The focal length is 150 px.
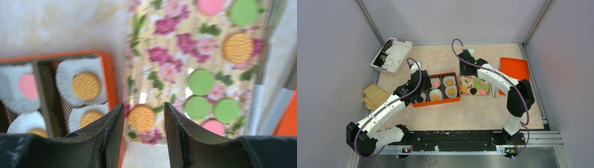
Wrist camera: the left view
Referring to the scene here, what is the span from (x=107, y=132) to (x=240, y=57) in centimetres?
25.2

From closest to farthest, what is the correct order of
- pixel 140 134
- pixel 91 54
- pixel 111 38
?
pixel 91 54, pixel 111 38, pixel 140 134

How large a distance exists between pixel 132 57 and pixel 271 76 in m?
0.25

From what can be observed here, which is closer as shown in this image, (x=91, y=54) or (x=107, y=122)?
(x=107, y=122)

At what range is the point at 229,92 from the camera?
0.887 ft

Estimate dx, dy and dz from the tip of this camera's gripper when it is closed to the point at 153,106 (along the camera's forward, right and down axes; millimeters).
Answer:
(122, 12, 17)

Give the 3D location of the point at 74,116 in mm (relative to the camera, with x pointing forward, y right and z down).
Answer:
(272, -134, 57)

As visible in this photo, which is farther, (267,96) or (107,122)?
(267,96)

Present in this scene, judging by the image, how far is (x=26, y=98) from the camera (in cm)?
26.5

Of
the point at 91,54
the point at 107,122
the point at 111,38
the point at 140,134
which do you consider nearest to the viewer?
the point at 107,122

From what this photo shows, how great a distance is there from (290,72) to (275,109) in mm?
71

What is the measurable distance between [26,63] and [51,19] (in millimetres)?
82

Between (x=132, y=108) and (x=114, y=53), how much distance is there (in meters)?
0.10

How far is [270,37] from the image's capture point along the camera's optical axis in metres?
0.25

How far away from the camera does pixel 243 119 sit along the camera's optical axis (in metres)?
0.27

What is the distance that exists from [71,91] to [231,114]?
286 mm

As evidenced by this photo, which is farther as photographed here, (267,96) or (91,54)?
(267,96)

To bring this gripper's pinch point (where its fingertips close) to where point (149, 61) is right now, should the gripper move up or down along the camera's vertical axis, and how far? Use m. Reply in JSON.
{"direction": "up", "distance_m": 0.060}

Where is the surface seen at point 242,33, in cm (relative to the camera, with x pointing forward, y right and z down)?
(25.3, 15.8, -8.7)

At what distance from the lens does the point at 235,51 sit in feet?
0.81

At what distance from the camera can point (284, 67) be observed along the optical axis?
0.862 feet

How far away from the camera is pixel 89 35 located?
0.26 m

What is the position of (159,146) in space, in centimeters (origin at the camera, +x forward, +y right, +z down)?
(29.0, 2.1, 11.9)

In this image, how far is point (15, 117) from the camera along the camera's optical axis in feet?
0.88

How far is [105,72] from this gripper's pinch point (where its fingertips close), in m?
0.10

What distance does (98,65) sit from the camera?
258 mm

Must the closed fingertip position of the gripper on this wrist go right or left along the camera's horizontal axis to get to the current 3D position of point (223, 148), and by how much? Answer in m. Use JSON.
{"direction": "right", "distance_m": 0.024}
